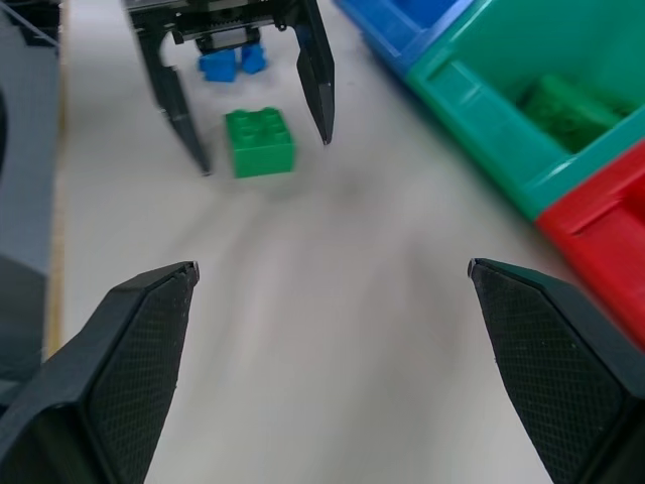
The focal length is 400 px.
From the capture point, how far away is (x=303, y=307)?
168 millimetres

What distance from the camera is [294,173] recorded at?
21.8 centimetres

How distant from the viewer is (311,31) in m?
0.195

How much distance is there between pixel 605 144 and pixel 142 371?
192 mm

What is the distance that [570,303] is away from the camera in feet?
0.233

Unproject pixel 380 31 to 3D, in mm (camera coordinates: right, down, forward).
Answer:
(40, -134, 254)

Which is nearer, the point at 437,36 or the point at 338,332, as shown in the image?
the point at 338,332

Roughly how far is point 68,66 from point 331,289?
0.224 meters

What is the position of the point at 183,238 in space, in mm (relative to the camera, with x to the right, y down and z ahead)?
(-62, -1, 186)

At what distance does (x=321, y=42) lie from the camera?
0.642ft

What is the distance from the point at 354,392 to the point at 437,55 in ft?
0.604

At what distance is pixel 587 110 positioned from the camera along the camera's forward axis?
0.748 feet

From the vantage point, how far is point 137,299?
7.1 cm

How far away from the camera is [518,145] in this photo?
0.627ft

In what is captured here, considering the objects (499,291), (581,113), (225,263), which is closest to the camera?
(499,291)

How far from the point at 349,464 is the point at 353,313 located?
0.057m

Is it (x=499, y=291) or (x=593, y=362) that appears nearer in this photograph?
(x=593, y=362)

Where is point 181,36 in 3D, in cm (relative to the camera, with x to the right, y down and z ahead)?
(-6.6, -10.0, 19.4)

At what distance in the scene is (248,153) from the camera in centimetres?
19.8

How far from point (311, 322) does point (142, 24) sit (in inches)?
5.91

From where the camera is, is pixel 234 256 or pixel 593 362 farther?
pixel 234 256

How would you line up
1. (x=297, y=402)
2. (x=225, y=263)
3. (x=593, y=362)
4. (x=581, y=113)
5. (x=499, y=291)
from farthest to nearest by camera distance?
(x=581, y=113) > (x=225, y=263) > (x=297, y=402) > (x=499, y=291) > (x=593, y=362)
